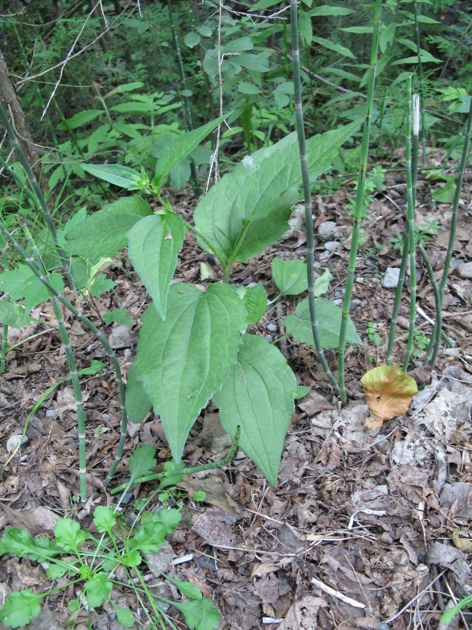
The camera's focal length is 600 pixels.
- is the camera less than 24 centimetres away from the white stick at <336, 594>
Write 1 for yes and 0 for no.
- 0
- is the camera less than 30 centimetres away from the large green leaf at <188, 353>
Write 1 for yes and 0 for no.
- 0
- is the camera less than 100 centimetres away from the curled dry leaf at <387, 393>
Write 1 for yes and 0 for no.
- 1
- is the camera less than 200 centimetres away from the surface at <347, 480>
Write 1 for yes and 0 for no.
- 1
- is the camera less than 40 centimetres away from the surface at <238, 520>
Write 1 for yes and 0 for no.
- 0
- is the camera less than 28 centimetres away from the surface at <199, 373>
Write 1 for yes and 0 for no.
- 0
